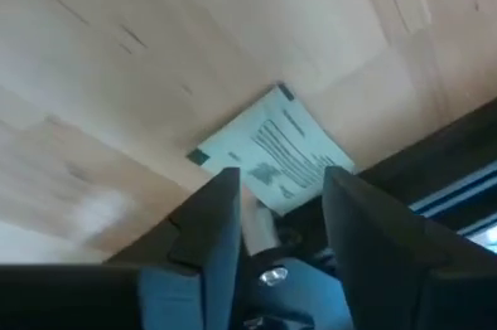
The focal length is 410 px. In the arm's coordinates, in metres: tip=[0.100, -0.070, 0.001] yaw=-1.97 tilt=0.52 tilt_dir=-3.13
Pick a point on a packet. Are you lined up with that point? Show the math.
Packet: pixel (279, 140)
Going straight down, the gripper lands at: (267, 132)
Error right in the image ≈ 0.004 m
Error up in the image ≈ -0.005 m
Image right, in the arm's axes = (cos(yaw), sin(yaw)) = (cos(-1.97), sin(-1.97)) = (-0.389, -0.921)
Image up, in the arm's axes = (-sin(yaw), cos(yaw)) = (0.921, -0.389)
Move = error right × image right + error up × image up = 0.004 × (-0.389, -0.921) + (-0.005) × (0.921, -0.389) = (-0.006, -0.002) m
Goal = tip + move = (0.100, -0.070) + (-0.006, -0.002) = (0.094, -0.072) m
Distance to move = √((-0.006)² + (-0.002)²) = 0.006 m
Lined up (within 0.02 m)? 0.006 < 0.02, so yes
